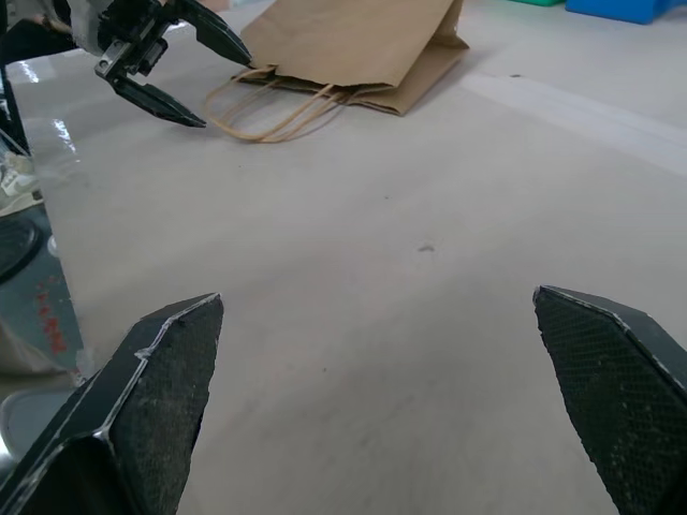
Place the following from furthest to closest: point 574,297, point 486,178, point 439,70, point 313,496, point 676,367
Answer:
1. point 439,70
2. point 486,178
3. point 313,496
4. point 574,297
5. point 676,367

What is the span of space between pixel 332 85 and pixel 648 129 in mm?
221

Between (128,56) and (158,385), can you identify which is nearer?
(158,385)

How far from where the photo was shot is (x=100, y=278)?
23.3cm

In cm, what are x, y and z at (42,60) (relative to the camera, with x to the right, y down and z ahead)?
(-38.0, -25.4, 53.8)

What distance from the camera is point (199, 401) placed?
0.083 meters

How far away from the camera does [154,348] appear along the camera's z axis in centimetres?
6.8

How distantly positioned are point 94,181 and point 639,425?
1.121ft

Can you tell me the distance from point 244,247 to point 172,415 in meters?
0.168

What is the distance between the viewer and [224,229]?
0.247m

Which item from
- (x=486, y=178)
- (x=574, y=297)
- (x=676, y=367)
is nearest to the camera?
(x=676, y=367)

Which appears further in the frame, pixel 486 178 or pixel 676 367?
pixel 486 178

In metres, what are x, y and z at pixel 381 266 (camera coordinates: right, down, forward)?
(0.022, 0.005, 0.210)

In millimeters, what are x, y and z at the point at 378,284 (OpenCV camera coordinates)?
(19, 13, 202)

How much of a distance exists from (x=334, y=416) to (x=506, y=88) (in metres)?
0.287

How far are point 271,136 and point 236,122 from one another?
42 millimetres

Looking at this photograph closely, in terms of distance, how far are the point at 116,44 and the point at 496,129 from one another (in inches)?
11.10

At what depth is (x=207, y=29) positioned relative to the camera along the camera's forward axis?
0.329 m

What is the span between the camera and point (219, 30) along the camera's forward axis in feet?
1.081

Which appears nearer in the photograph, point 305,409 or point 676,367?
point 676,367

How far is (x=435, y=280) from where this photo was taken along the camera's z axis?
19.9 cm

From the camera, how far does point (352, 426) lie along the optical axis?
0.505ft

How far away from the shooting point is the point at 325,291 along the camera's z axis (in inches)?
8.02
